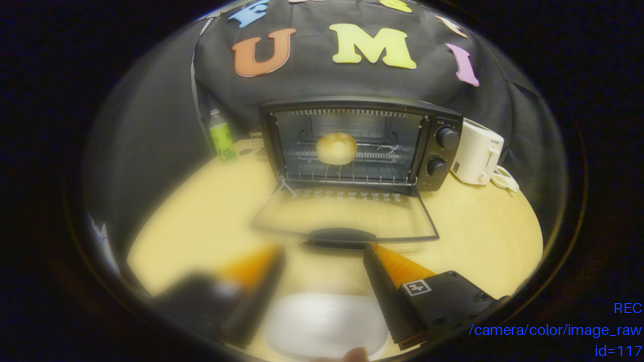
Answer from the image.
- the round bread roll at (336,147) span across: 7 cm.
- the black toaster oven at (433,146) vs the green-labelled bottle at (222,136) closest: The black toaster oven.
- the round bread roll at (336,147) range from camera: 26 cm.
